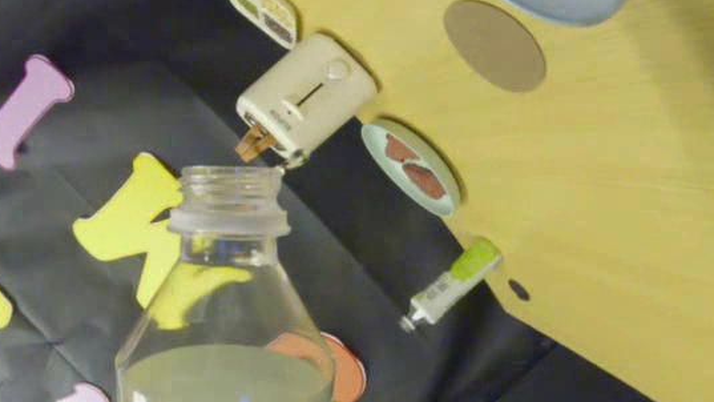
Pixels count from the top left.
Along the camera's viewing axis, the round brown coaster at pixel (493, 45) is 38 centimetres out.
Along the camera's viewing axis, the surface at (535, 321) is 89 centimetres out.
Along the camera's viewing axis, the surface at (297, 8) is 63 centimetres out.
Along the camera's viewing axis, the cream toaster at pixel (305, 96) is 55 centimetres out.
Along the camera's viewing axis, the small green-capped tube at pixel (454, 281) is 70 centimetres out.
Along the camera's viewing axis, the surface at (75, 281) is 84 centimetres out.
